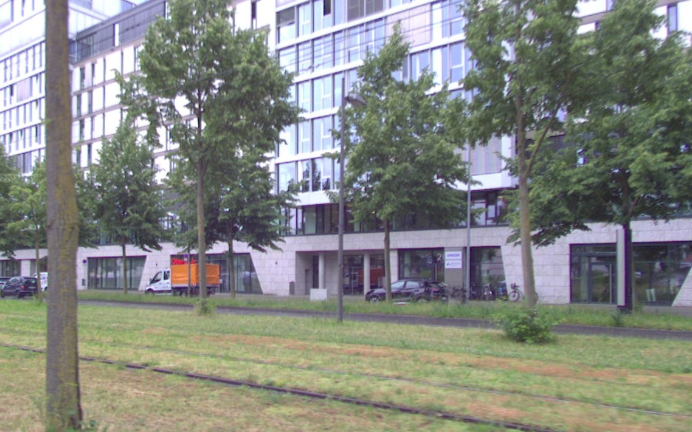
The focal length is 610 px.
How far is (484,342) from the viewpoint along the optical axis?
12.6 m

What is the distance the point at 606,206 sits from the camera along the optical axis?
25515 mm

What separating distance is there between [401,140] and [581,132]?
6853 mm

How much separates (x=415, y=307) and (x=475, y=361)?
15549 mm

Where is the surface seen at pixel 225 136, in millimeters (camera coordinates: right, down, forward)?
(-3593, -2312, 17936)

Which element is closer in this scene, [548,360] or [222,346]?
[548,360]

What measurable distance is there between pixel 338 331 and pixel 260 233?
20.3m

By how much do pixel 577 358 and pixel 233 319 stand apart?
9.25m

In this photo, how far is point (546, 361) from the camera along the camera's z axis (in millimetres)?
9196

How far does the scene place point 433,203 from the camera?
26.6 metres

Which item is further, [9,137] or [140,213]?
[9,137]

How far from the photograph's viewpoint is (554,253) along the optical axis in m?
37.8

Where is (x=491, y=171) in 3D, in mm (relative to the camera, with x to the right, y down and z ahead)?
(8461, -2542, 37958)

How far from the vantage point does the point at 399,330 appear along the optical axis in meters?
14.3

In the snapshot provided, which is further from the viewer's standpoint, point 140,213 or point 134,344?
point 140,213

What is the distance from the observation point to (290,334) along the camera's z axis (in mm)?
13075

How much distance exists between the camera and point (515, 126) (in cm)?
1626

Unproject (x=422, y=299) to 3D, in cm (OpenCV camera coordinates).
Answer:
(330, 362, 2726)

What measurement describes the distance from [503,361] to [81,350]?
22.2 ft

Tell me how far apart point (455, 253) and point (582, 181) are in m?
17.1

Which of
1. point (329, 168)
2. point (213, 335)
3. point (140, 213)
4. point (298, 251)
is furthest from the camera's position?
point (298, 251)

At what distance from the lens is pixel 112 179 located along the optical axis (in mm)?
37390

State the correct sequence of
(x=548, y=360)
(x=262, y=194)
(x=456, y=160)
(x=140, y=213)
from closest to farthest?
(x=548, y=360)
(x=456, y=160)
(x=262, y=194)
(x=140, y=213)
